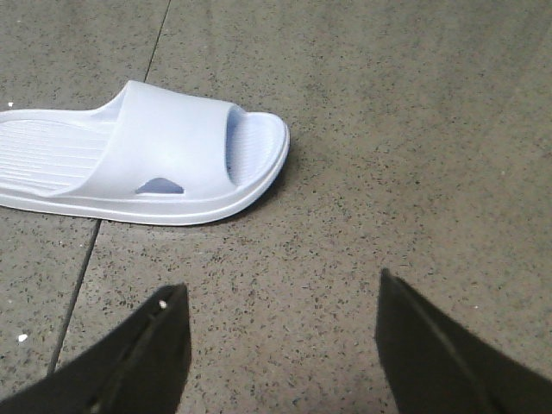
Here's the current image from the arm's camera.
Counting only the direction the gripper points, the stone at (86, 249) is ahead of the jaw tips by 16 centimetres.
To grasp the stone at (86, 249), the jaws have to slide left.
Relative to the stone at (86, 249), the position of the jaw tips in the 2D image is lower.
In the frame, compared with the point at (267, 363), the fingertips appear higher.
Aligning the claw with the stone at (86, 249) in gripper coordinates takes 13 centimetres to the left and 6 centimetres down.
